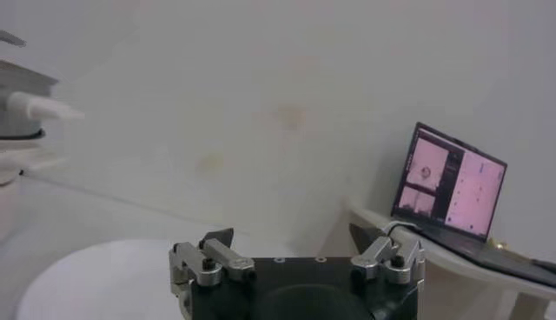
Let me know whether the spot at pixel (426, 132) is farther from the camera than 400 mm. yes
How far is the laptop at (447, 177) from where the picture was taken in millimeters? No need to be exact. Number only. 774
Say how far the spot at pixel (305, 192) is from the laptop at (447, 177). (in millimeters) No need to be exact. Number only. 392
